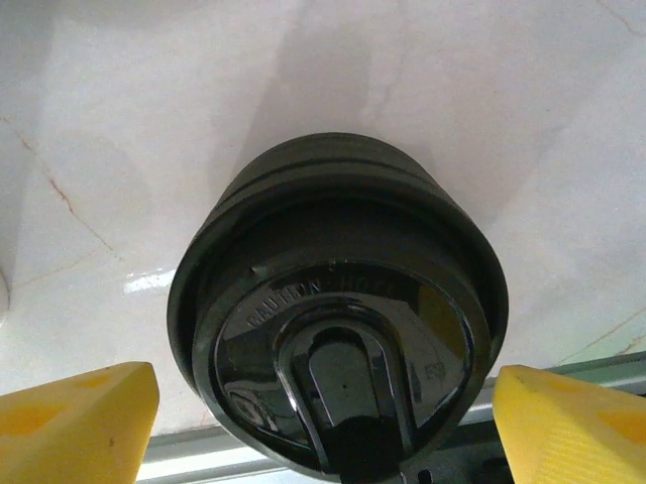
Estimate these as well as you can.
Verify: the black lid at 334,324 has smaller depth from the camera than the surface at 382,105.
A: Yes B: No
A
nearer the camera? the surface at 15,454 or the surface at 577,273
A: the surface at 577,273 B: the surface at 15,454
B
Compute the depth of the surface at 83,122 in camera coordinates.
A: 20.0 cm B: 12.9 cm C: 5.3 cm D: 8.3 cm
B
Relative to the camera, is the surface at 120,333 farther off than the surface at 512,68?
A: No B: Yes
B
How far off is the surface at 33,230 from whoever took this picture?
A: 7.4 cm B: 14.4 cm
B
